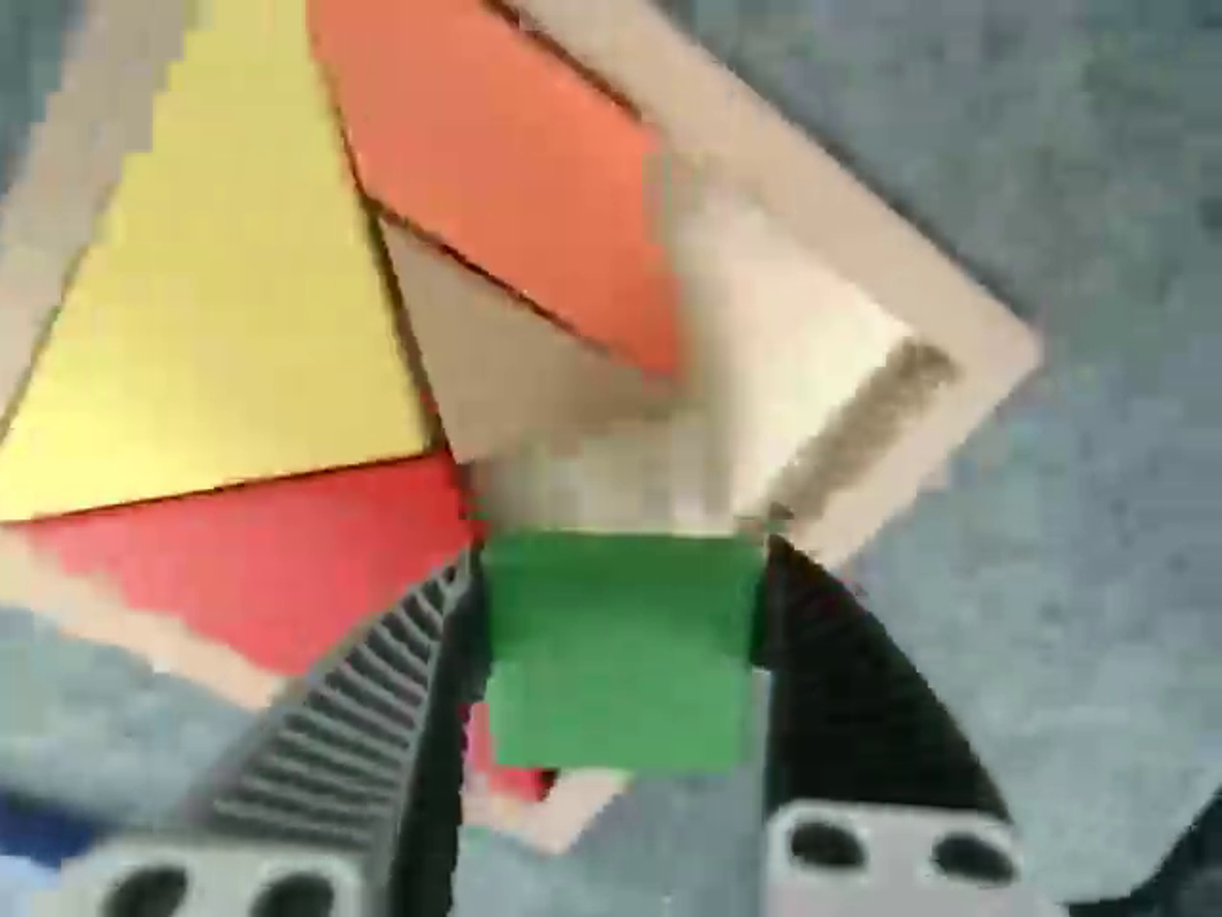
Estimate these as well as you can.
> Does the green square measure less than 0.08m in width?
Yep.
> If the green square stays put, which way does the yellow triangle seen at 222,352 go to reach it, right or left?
Right.
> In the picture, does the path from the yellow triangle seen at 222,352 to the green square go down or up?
Down.
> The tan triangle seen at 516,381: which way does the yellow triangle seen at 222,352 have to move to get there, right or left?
Right.
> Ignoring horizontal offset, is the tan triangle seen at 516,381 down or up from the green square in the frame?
Up.
